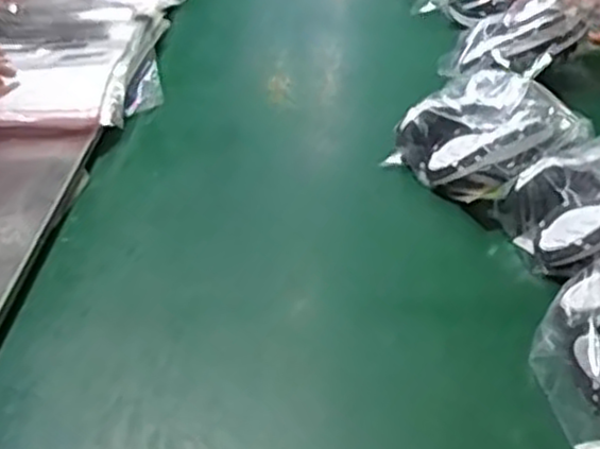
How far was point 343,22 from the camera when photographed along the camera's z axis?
1416 millimetres

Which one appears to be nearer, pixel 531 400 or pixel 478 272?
pixel 531 400

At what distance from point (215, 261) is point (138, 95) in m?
0.404

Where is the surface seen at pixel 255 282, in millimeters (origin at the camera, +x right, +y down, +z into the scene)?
(-47, 64, 823)

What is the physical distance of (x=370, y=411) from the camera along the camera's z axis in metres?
0.662

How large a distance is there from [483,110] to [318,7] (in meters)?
0.628

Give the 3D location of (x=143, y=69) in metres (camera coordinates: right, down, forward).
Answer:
(-0.234, -0.229, 1.215)

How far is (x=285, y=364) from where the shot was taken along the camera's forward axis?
0.724 meters

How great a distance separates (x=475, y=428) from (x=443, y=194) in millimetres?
352

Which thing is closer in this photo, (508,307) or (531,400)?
(531,400)

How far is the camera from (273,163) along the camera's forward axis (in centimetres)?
102.0

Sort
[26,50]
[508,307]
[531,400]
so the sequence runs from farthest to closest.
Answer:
[26,50] → [508,307] → [531,400]

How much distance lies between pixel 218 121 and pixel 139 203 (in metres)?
0.216

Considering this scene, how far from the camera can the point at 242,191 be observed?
0.960 meters

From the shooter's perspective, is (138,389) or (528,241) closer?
(138,389)

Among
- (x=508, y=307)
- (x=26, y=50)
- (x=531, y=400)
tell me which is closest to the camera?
(x=531, y=400)

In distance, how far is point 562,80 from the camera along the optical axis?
1.194 m

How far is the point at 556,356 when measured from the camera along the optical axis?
0.682 metres

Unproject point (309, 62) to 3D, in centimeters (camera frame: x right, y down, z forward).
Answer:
(1.7, -25.8, 129.3)

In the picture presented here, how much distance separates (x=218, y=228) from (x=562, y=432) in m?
0.456

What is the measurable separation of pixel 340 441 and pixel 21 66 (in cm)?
80.1

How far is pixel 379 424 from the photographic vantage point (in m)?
0.651

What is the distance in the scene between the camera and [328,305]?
30.81 inches
